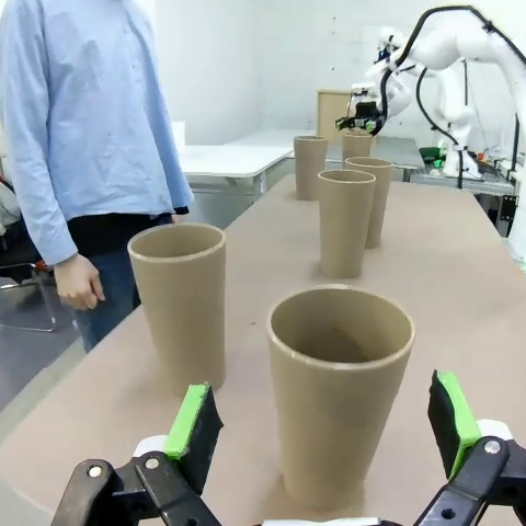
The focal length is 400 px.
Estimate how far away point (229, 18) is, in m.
2.58
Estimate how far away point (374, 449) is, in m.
0.24
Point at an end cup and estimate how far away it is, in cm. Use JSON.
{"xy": [339, 384], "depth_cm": 19.4}
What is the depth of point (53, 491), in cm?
26.0
